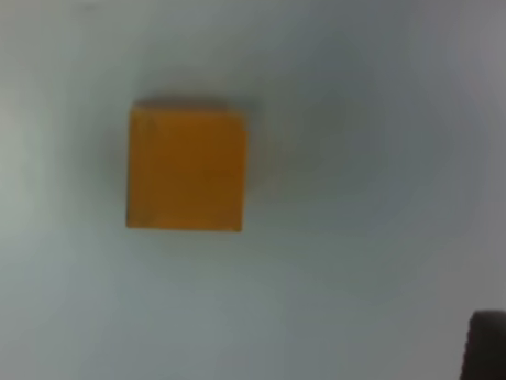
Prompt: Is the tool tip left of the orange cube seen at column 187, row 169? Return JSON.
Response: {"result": true}

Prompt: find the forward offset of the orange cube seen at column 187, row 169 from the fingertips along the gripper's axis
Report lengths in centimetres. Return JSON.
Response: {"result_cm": 11}

